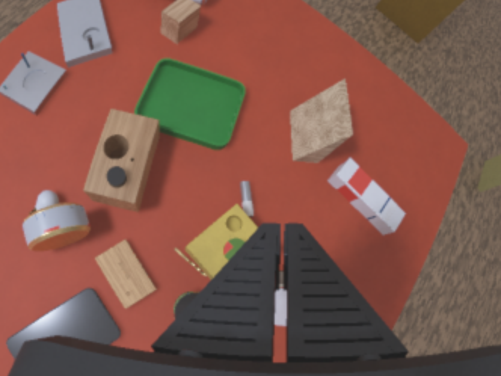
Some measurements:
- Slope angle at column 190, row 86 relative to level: 0 degrees
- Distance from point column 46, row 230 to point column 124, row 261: 12 centimetres
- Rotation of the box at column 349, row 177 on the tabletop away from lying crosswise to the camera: 41 degrees
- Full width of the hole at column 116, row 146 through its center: 3 centimetres
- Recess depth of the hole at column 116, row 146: 5 centimetres
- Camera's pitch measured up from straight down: 21 degrees
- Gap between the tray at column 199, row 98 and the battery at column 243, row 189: 6 centimetres
